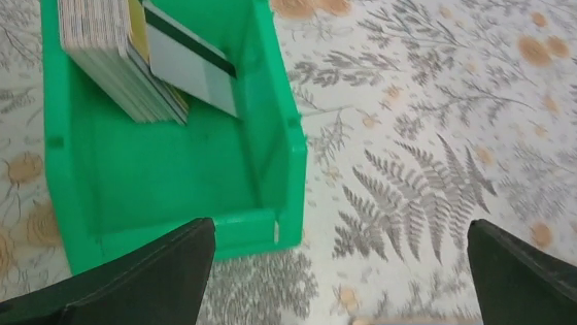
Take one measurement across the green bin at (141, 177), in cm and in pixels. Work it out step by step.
Real size ≈ 12.0 cm
Opposite edges: (44, 108), (294, 100)
Size in the image = sqrt((294 - 44)^2 + (108 - 100)^2) = 250 px
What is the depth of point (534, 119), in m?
0.429
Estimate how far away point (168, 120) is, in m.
0.300
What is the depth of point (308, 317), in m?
0.281
